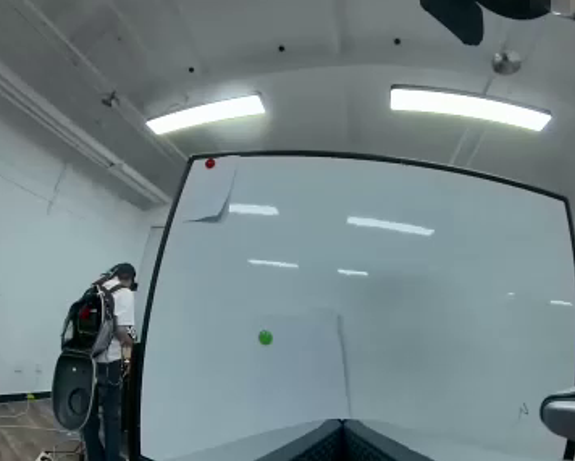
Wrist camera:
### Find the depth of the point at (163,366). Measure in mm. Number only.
530

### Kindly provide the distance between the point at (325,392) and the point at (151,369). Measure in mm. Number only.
444

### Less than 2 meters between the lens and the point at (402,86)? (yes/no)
yes

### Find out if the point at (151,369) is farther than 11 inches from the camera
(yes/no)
yes

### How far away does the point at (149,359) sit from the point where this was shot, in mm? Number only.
547

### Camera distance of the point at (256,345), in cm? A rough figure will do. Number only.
50

